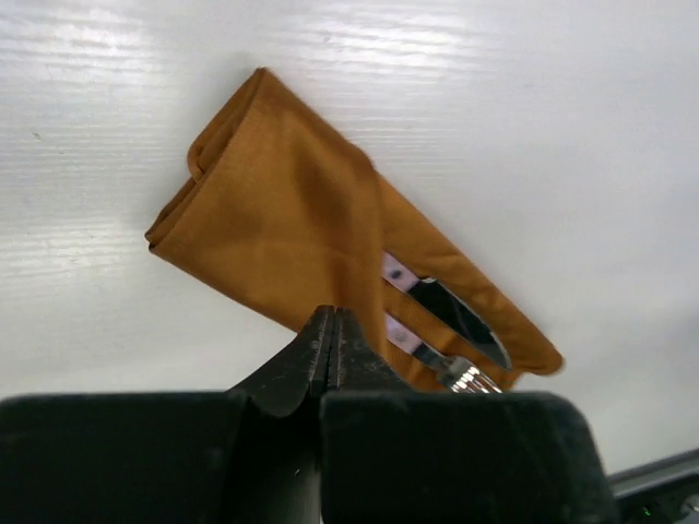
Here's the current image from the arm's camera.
<question>depth from camera for the point at x=531, y=37</question>
<answer>The depth is 0.207 m.</answer>
<question>Which is the closer of the two, the point at x=406, y=84 or the point at x=197, y=79?</question>
<answer>The point at x=197, y=79, it seems.</answer>
<question>If you measured from the camera, would the point at x=218, y=175 or the point at x=441, y=94 be closer?</question>
<answer>The point at x=218, y=175, I think.</answer>
<question>Give me the depth of the point at x=331, y=39.</question>
<answer>Its depth is about 0.181 m.</answer>
<question>How far apart, point to point, are the point at x=406, y=84 and the point at x=531, y=37?</question>
<answer>Just about 0.068 m.</answer>
<question>Estimate how far from the lens the point at x=237, y=259 is.</question>
<answer>Estimated at 0.187 m.</answer>
